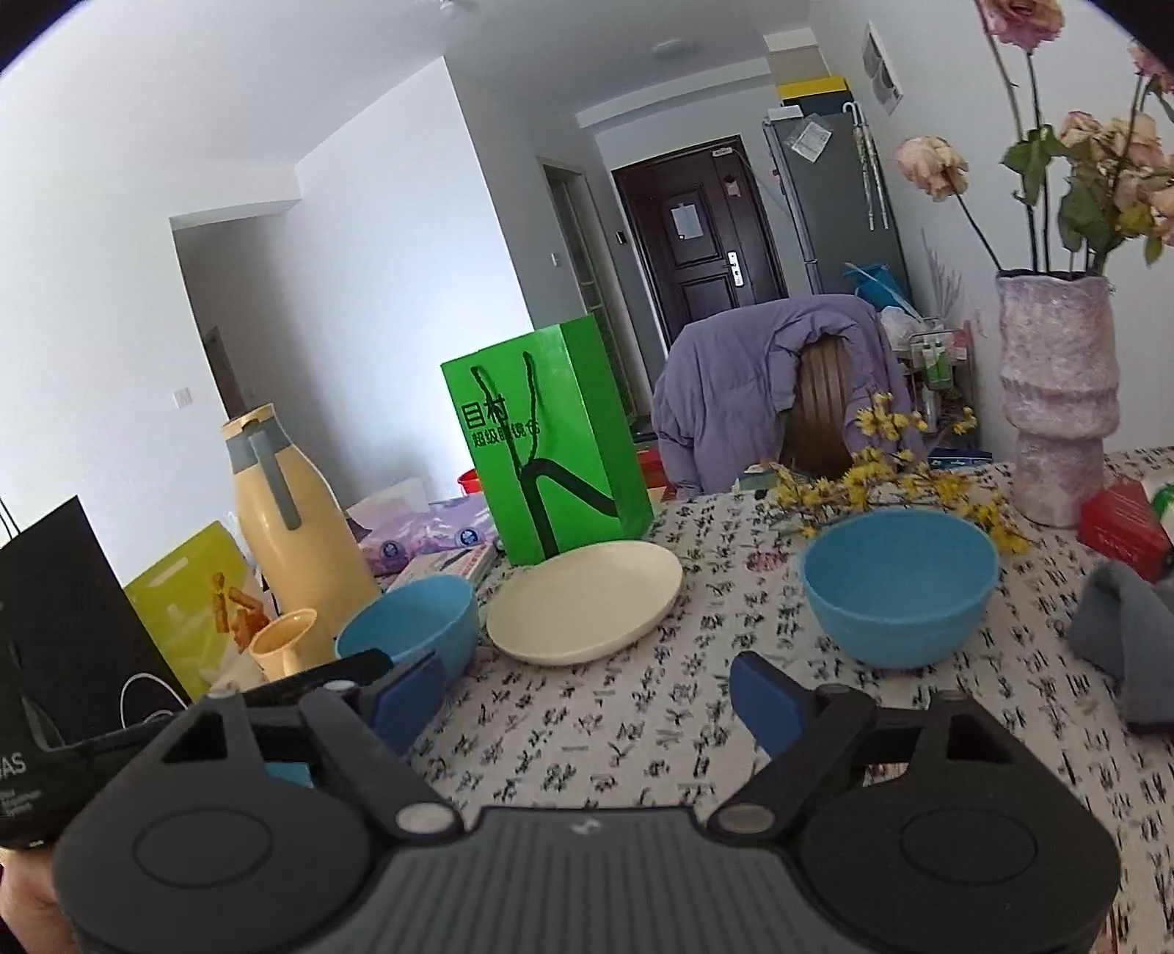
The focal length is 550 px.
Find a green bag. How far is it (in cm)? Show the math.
Position in the image: (547, 456)
Endpoints: (476, 469), (627, 422)
Size in pixels = √((627 − 476)² + (469 − 422)²) = 158 px
Real size ≈ 18.7 cm
Depth = focal length × real size ÷ size in pixels = 550 × 18.7 ÷ 158 = 65.1 cm
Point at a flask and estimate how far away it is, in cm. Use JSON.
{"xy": [294, 529], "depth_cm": 59.8}
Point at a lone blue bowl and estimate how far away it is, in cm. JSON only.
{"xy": [899, 588], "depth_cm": 38.1}
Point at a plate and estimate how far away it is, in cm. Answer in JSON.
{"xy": [588, 602], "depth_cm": 55.5}
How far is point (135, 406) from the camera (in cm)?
193.0
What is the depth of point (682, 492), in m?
1.24
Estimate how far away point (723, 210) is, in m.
3.94
